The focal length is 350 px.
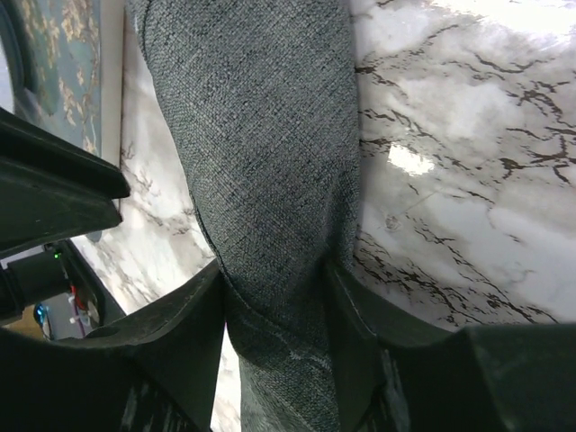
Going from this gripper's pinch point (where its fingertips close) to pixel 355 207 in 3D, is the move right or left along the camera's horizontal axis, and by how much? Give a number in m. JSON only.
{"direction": "right", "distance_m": 0.030}

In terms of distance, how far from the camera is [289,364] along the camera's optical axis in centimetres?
14.2

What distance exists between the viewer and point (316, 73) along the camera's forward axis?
0.114 meters

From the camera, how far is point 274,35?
0.358 ft

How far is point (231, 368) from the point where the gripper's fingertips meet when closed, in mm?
138

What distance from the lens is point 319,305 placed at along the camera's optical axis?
5.71 inches

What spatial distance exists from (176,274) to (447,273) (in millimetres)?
203

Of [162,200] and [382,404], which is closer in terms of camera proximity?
[382,404]

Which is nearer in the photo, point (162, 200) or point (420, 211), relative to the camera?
point (420, 211)

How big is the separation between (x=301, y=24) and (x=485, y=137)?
0.212ft

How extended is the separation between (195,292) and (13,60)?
14.79 inches

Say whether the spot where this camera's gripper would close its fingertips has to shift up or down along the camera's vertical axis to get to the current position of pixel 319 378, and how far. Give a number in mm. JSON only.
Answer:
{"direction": "down", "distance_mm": 45}

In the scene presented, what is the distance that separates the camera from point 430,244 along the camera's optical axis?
121mm

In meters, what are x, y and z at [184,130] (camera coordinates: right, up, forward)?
(-0.036, 0.030, 0.120)

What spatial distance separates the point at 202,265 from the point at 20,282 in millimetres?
337

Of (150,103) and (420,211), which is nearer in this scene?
(420,211)

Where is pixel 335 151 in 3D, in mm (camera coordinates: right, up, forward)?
(15, 23, 122)

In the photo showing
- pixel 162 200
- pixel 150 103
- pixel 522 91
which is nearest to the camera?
pixel 522 91

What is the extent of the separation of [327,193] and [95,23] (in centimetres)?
20.5

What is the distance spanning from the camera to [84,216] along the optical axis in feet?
0.403

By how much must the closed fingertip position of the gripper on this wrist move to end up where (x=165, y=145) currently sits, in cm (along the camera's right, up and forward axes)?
(-7.3, 6.5, 7.2)

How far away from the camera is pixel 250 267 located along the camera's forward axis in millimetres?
129

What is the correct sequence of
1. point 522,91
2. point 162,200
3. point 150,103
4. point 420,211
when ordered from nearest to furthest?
point 522,91
point 420,211
point 150,103
point 162,200

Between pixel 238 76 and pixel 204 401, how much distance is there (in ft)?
0.329

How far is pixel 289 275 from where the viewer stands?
132 mm

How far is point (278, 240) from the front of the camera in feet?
0.414

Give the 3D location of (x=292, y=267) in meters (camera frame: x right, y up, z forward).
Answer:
(0.001, -0.018, 0.131)
